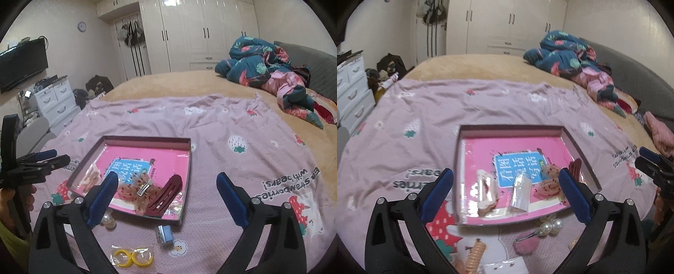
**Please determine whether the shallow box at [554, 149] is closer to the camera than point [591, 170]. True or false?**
False

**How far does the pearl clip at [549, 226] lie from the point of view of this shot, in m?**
0.163

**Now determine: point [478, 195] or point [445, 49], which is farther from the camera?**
point [445, 49]

